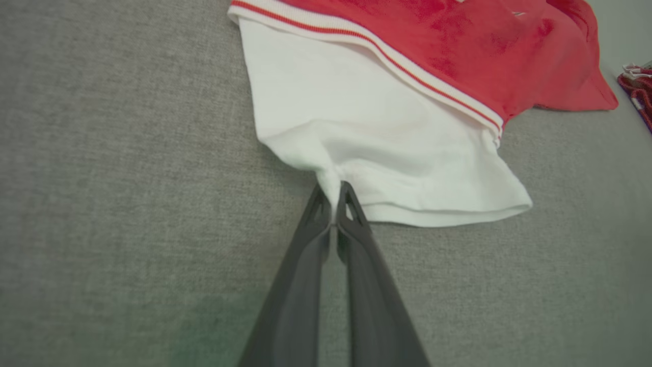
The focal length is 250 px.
- depth to the point at (171, 228): 0.084 m
- the point at (55, 245) camera range: 0.072 m
- viewer distance to the point at (244, 47): 0.114 m
- the point at (554, 308) depth value: 0.138 m
- the point at (126, 96) ↔ the point at (378, 230) distance: 0.117 m
- the point at (171, 228) ↔ the point at (55, 245) distance: 0.033 m
- spatial distance the point at (244, 47) to the point at (554, 308): 0.223 m
